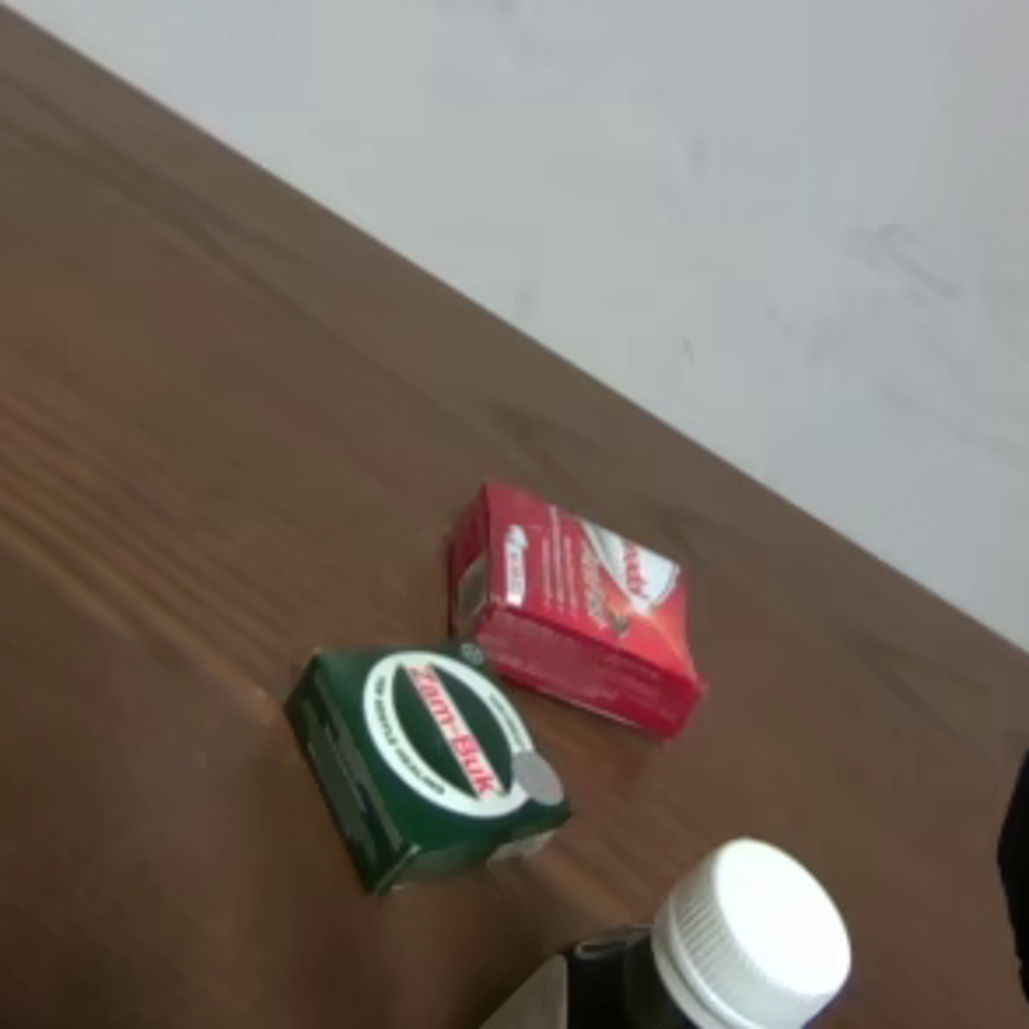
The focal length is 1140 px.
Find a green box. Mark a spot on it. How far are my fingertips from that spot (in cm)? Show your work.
Where the fingertips would meet: at (432, 809), depth ≈ 9.5 cm
Green box: at (442, 789), depth ≈ 30.1 cm
Ahead = object depth - fingertip depth = 30.1 - 9.5 = 20.6 cm
Right of the fingertips ≈ 0.1 cm
Down from the fingertips ≈ 6.7 cm
Distance = sqrt(ahead^2 + right^2 + down^2) = sqrt(20.6^2 + 0.1^2 + 6.7^2) = 21.7 cm
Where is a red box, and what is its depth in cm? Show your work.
Position in the image: (565, 596)
Edge pixels: (448, 552), (694, 669)
Apparent size = sqrt((694 - 448)^2 + (669 - 552)^2) = 272 px
Physical size ≈ 9.5 cm
Depth = focal length * physical size / apparent size = 1140 * 9.5 / 272 = 39.8 cm
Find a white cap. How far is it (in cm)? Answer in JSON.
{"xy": [754, 943], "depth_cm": 19.2}
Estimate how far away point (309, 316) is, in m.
0.532
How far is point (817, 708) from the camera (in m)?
0.478
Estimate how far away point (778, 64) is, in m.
0.550
